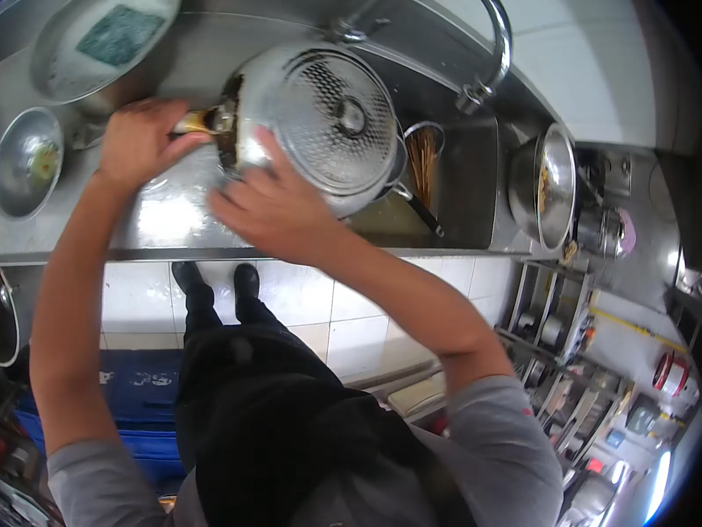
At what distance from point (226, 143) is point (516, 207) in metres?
0.676

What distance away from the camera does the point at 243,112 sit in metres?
0.239

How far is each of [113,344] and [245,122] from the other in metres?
1.362

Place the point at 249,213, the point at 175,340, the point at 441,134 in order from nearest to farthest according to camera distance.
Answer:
the point at 249,213 → the point at 441,134 → the point at 175,340

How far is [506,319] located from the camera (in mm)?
2460

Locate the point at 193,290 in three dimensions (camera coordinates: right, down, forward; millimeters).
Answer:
(-646, 115, 973)

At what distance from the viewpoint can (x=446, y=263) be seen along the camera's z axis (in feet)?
6.404

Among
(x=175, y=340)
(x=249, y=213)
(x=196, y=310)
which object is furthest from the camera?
(x=175, y=340)

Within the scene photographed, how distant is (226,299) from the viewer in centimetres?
115.3

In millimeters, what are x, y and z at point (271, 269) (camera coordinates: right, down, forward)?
(-385, 30, 1282)

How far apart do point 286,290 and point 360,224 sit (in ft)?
2.449

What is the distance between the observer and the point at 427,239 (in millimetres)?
758

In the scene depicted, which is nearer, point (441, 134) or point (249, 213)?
point (249, 213)

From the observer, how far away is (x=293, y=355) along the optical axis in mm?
591

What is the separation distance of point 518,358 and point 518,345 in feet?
0.419

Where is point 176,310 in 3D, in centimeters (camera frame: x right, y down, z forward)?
(-81.2, 22.5, 106.1)

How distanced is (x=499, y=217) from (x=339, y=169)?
0.535 m

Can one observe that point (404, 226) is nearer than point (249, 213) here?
No

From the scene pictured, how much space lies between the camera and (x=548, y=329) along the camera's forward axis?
2080 mm

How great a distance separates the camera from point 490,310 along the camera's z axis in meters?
2.394

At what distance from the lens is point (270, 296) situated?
50.53 inches

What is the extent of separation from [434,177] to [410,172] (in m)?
0.091
